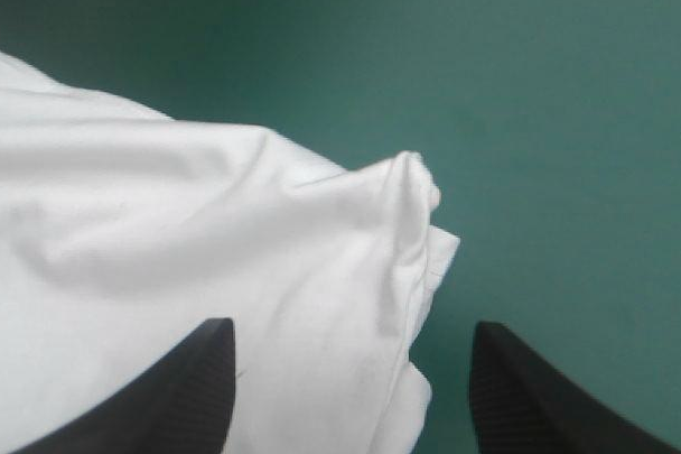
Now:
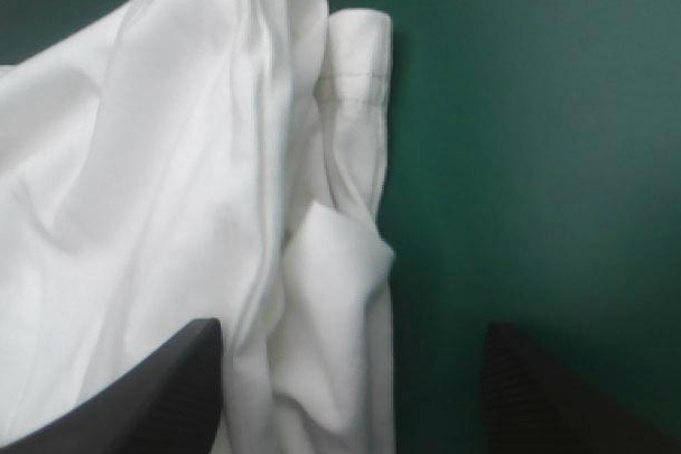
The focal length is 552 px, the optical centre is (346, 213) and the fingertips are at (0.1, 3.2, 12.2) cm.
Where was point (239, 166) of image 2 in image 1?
[387, 337]
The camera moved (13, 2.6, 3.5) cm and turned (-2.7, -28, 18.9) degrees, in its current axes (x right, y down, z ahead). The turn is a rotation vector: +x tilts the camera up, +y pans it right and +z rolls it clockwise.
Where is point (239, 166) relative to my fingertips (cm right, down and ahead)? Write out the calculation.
Same point in image 1: (387, 337)
Lens distortion: small
Without the rotation = (387, 337) rotated by (2.7, 28, -18.9) degrees = (732, 257)
Shift in x = 732 - 239 = 493 px
Pixels from centre = 732 - 346 = 386 px
Depth = (focal length × move right - pixels from centre × move ahead) / shift = (552 × 13 - 386 × 3.5) / 493 = (7176 - 1351) / 493 = 5825 / 493 = 11.8 cm
Right of the camera = (x - centre x) × depth / focal length = (239 - 346) × 11.8 / 552 = -2.3 cm
Down from the camera = (y - centre y) × depth / focal length = (166 - 213) × 11.8 / 552 = -1.0 cm
From the fingertips = (right, down, depth) - fingertips = (-2.3, -1.0, 11.8) - (0.1, 3.2, 12.2) = (-2.4, -4.2, -0.4) cm
Between the fingers? no
